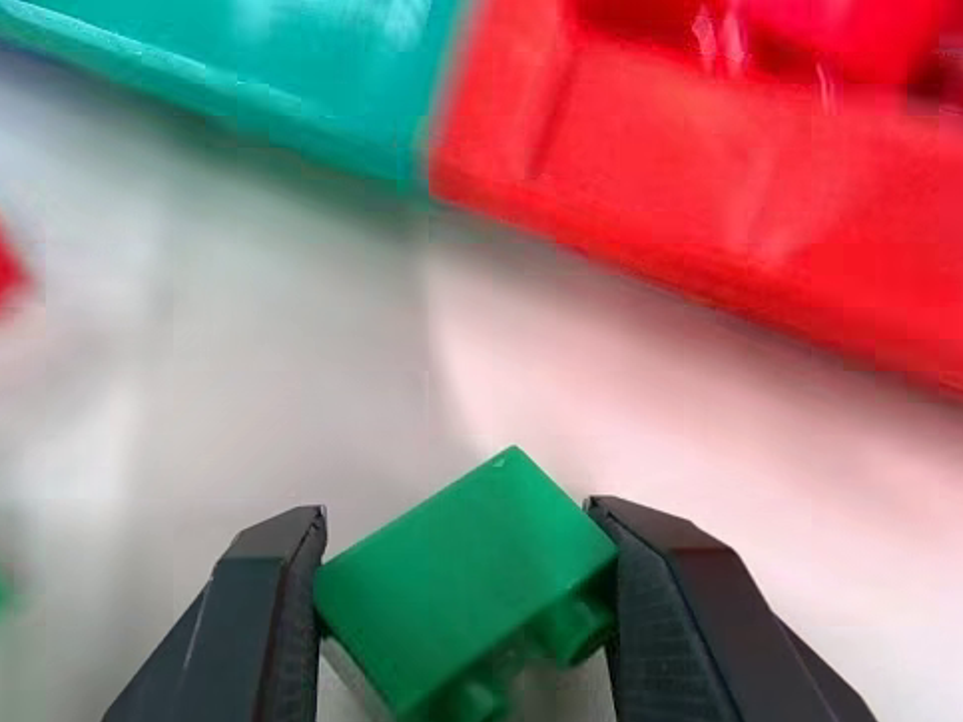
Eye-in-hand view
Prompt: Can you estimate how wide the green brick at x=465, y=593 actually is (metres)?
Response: 0.021 m

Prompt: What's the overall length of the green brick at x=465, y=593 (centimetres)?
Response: 3.0 cm

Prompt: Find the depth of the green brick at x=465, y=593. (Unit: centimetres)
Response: 8.5 cm

